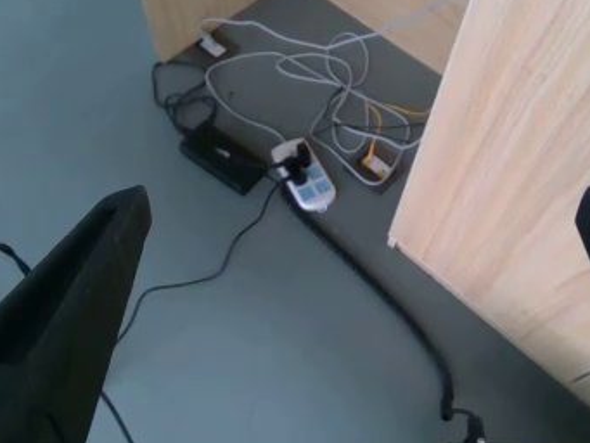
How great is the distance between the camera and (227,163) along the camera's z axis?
3.935ft

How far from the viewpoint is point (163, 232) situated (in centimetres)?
117.0

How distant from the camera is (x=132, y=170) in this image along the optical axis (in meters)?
1.22

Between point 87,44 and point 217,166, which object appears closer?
point 217,166

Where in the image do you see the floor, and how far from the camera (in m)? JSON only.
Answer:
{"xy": [33, 78], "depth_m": 1.306}

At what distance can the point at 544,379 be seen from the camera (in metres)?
1.06

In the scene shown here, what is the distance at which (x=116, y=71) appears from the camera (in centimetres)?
132.4

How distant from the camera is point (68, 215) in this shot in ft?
3.85

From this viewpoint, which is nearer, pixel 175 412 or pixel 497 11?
pixel 497 11

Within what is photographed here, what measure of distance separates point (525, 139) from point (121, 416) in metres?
0.79

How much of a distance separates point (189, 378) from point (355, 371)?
301mm

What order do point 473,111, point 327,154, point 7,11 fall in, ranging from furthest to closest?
point 7,11 > point 327,154 > point 473,111

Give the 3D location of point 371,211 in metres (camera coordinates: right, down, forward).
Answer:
(0.161, -0.019, 1.202)

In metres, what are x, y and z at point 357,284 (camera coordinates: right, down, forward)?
(0.124, 0.125, 1.135)

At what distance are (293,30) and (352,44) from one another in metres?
0.14

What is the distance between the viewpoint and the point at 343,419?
1026 mm

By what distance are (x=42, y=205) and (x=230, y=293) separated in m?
0.42

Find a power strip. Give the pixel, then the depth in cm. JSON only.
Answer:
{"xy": [305, 180], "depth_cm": 119.3}

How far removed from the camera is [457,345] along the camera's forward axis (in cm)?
109.1
